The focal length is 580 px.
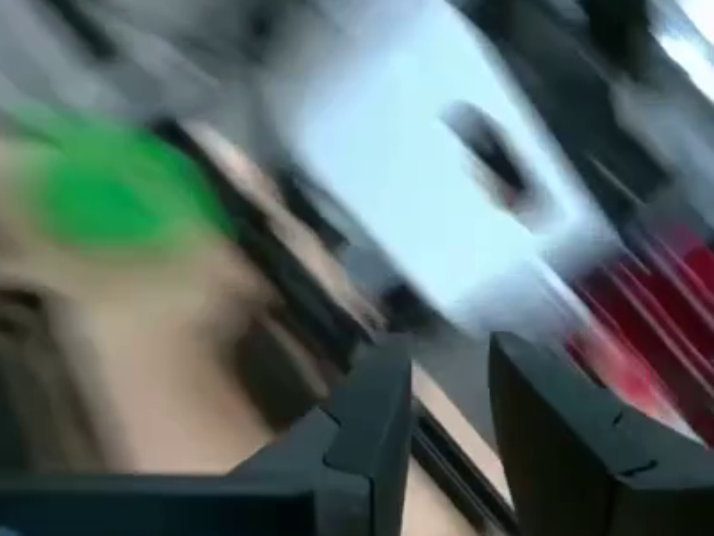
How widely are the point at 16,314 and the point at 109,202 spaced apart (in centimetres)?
16.6

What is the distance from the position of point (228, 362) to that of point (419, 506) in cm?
26.2

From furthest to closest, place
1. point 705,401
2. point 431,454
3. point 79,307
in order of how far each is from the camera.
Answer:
point 705,401, point 431,454, point 79,307

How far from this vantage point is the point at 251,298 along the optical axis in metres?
0.652

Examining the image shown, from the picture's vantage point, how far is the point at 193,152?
732mm

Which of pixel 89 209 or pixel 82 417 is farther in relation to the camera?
pixel 89 209

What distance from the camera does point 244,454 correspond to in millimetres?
492

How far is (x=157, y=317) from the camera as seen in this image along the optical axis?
0.521 metres

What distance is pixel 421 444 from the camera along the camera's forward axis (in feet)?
2.224

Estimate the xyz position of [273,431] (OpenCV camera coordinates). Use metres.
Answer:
(-0.076, 0.150, 0.536)

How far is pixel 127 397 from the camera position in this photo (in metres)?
0.442

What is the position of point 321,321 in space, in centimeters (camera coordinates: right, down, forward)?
(-4.1, 6.3, 68.7)

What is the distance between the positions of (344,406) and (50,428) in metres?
0.375

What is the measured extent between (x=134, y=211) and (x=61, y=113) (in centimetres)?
18.2

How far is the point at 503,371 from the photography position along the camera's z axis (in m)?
0.092

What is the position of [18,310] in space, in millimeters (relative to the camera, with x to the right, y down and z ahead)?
(-238, 30, 420)

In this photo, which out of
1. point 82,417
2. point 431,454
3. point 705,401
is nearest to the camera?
point 82,417

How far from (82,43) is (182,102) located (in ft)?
0.631

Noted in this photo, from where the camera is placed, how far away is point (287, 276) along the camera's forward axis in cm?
70.4

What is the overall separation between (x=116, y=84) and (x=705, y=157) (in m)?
3.559

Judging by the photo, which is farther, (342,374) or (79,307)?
(342,374)

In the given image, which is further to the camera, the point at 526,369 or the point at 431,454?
the point at 431,454

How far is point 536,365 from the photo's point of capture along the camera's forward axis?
0.087 metres
